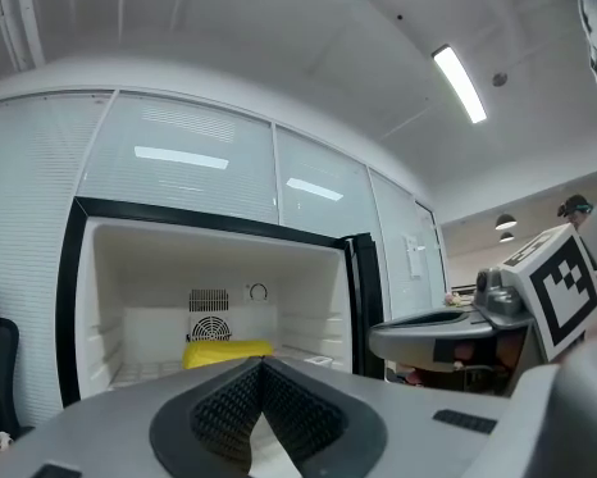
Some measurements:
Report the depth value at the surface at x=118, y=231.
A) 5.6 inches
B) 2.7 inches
A
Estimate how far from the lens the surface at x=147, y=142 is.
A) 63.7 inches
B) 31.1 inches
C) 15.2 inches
B
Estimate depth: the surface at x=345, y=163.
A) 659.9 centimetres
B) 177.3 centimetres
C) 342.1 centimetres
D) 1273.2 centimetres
B
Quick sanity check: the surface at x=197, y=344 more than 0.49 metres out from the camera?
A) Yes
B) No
B
